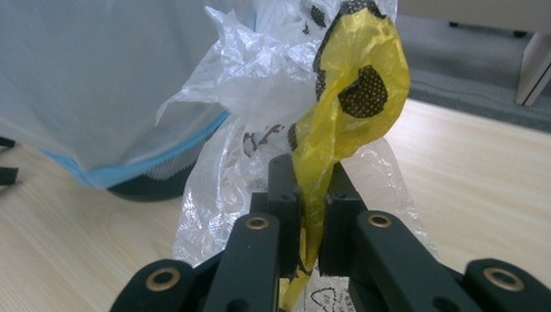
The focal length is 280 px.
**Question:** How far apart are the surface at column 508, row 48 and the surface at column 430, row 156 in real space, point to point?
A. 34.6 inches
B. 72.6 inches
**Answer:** B. 72.6 inches

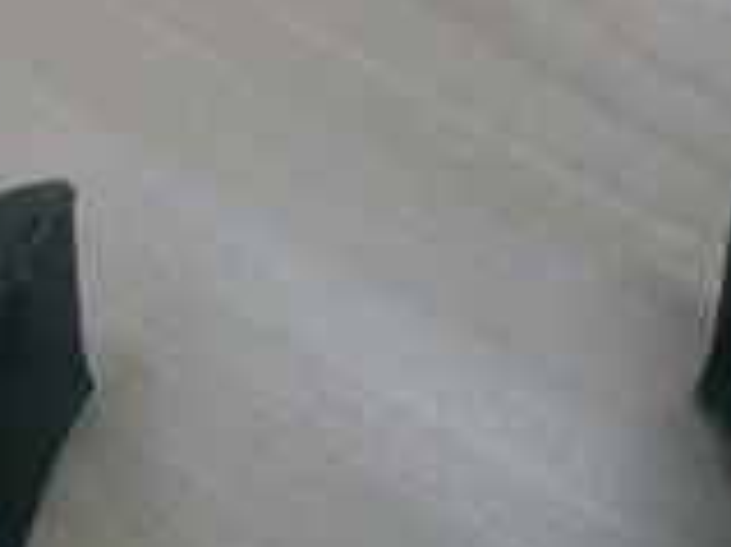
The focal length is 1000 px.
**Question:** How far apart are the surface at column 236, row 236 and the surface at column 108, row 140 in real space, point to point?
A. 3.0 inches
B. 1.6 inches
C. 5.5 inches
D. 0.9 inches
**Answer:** D. 0.9 inches

